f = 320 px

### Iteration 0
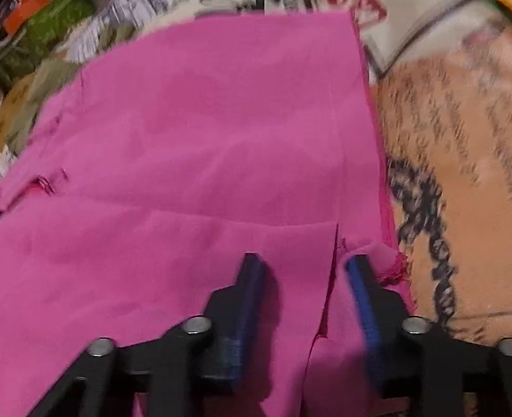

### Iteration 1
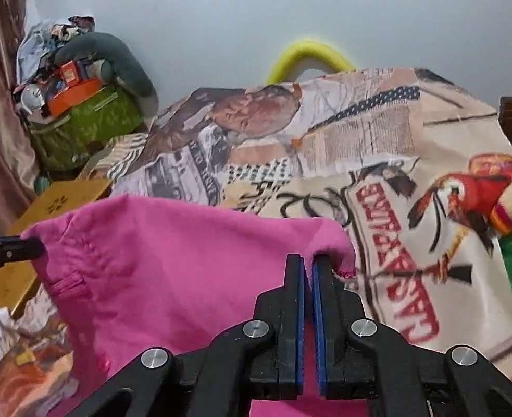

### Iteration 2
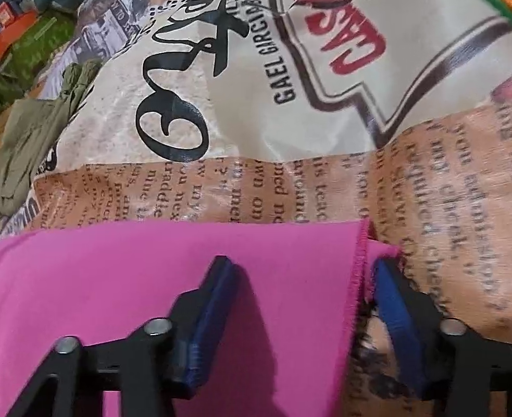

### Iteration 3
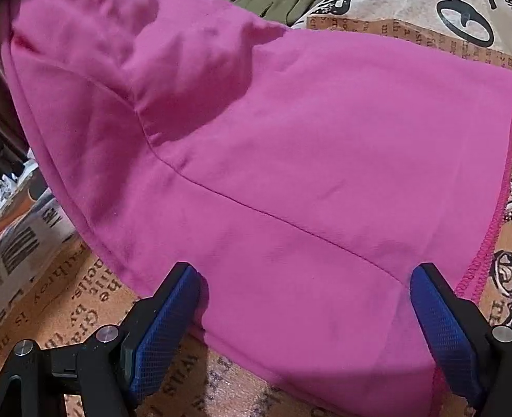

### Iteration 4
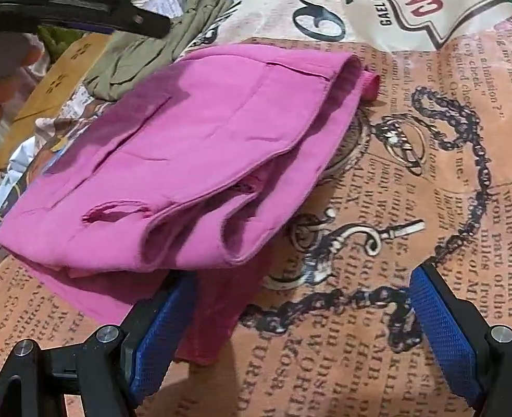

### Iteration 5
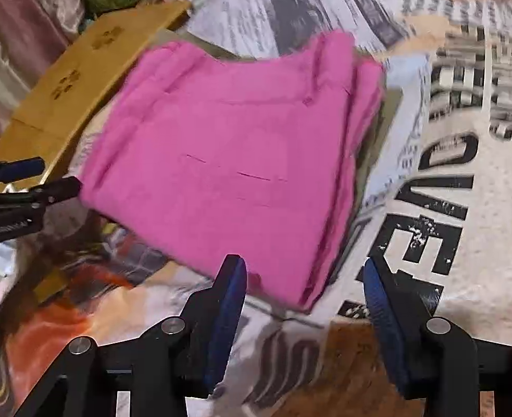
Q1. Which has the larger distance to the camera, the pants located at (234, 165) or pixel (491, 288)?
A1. The pants located at (234, 165)

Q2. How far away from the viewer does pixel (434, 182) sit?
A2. About 15.1 centimetres

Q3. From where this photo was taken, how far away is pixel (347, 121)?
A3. About 15.6 centimetres

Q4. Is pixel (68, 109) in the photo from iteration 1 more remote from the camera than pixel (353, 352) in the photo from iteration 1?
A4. Yep

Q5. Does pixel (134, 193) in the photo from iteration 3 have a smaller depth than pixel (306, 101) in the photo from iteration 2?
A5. Yep

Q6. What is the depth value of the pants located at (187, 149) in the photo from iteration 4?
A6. About 14.5 centimetres

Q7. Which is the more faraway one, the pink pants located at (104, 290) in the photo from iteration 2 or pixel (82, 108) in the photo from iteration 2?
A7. Pixel (82, 108) in the photo from iteration 2

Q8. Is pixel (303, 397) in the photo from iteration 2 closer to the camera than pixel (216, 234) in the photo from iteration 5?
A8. Yep

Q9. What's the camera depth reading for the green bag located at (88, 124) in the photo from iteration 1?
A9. About 139.0 centimetres

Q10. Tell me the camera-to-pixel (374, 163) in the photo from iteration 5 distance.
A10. About 19.7 centimetres

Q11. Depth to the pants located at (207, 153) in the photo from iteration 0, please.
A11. About 17.9 centimetres

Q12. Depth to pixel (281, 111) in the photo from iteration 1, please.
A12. About 62.0 centimetres

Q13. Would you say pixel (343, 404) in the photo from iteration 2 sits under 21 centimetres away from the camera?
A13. Yep

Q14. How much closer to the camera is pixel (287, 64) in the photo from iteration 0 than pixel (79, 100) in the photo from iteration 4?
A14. 28.2 centimetres

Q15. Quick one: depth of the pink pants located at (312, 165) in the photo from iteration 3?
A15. About 13.4 centimetres

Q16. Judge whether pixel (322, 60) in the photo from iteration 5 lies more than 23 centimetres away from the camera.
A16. Nope

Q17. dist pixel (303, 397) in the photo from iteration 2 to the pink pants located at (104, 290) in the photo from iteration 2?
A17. About 9.2 centimetres

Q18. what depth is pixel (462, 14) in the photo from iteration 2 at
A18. About 10.9 centimetres

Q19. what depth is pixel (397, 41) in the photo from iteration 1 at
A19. About 109.5 centimetres

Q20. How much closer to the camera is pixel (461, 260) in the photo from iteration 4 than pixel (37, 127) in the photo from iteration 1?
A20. 130.4 centimetres

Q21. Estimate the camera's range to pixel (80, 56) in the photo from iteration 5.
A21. About 56.5 centimetres

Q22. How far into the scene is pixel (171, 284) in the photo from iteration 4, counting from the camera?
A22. About 10.3 centimetres

